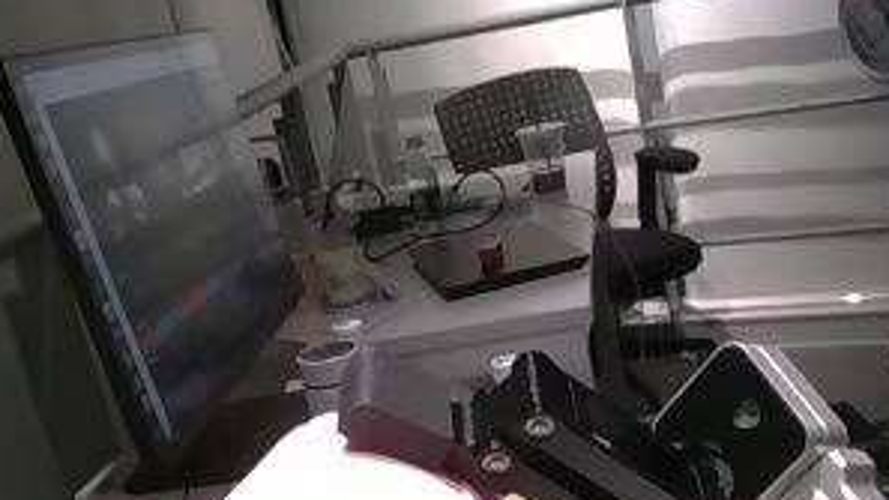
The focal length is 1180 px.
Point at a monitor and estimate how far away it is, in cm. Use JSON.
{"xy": [142, 169], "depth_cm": 114.3}
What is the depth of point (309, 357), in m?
1.190
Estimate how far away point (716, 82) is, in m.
3.103
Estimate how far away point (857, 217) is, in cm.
312.8
